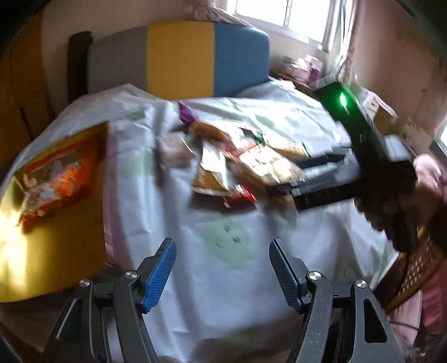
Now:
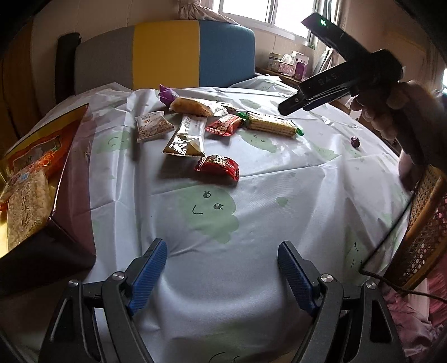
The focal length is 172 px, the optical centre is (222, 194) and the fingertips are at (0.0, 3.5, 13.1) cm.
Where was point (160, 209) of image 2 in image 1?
[189, 240]
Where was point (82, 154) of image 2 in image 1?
[109, 178]
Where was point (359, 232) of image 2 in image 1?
[350, 260]
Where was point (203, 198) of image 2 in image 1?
[224, 232]
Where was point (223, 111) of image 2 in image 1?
[240, 135]
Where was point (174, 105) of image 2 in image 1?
[194, 128]
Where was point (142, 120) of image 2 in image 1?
[164, 143]
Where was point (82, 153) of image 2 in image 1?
[109, 176]
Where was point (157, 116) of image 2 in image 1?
[180, 142]
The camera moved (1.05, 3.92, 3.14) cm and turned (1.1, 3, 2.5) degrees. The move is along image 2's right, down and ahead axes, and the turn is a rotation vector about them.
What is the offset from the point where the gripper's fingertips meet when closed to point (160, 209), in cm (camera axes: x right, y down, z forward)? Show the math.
Same point in image 1: (189, 240)
Lens distortion: small
Without the rotation = (189, 240) rotated by (-1.1, -3, -2.5) degrees = (182, 246)
Shift in y = 246 - 209 = 37 px
Pixels from centre = 246 - 194 = 52 px
Depth = (focal length * move down - pixels from centre * move ahead) / shift = (172 * 3.92 - 52 * 3.14) / 37 = (674.24 - 163.28) / 37 = 510.96 / 37 = 13.8 cm
Right of the camera: about -5.2 cm
Down from the camera: about 1.3 cm
From the fingertips = (right, down, depth) - fingertips = (-5.2, 1.3, 13.8) - (0.0, 3.5, 13.1) = (-5.2, -2.2, 0.7) cm
Is that point where the fingertips would close? no
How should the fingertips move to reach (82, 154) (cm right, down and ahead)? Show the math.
Same point in image 1: (109, 178)
Lens distortion: too large to triangulate
Estimated depth: about 13.2 cm
Right of the camera: about -14.7 cm
Down from the camera: about -4.2 cm
From the fingertips = (right, down, depth) - fingertips = (-14.7, -4.2, 13.2) - (0.0, 3.5, 13.1) = (-14.7, -7.7, 0.1) cm
Is that point where the fingertips would close? no
